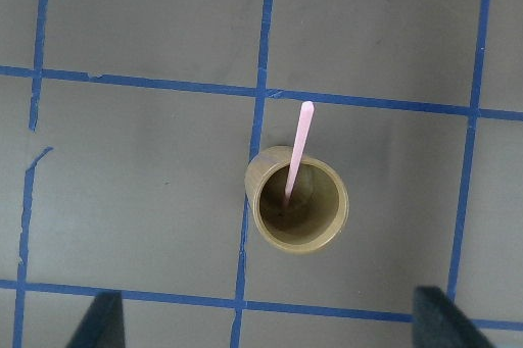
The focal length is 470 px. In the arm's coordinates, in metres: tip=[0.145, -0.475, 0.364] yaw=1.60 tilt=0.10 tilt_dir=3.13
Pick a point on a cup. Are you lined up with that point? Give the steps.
Cup: at (303, 227)
Going straight down, the gripper lands at: (241, 182)
Offset right in the picture ~ 0.059 m
Offset up in the picture ~ -0.037 m
Picture right, in the arm's axes = (cos(yaw), sin(yaw)) = (cos(1.60), sin(1.60)) = (-0.029, 1.000)
Picture up, in the arm's axes = (-sin(yaw), cos(yaw)) = (-1.000, -0.029)
Move = offset right * picture right + offset up * picture up = 0.059 * (-0.029, 1.000) + (-0.037) * (-1.000, -0.029) = (0.035, 0.060) m
Goal = tip + move = (0.145, -0.475) + (0.035, 0.060) = (0.180, -0.415) m
Length of the move = sqrt(0.035**2 + 0.060**2) = 0.069 m
Lined up (within 0.02 m)? 0.069 >= 0.02, so no
